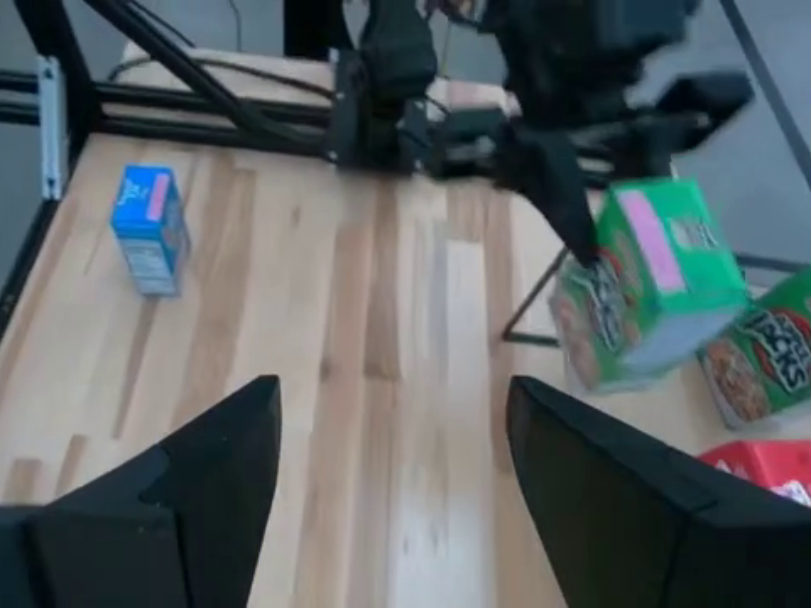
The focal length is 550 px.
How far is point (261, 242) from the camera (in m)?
0.626
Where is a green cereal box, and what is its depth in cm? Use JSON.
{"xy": [641, 306], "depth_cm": 25.9}
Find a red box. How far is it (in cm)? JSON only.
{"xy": [788, 466], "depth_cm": 26.1}
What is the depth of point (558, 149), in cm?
30.1
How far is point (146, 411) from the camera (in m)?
0.522
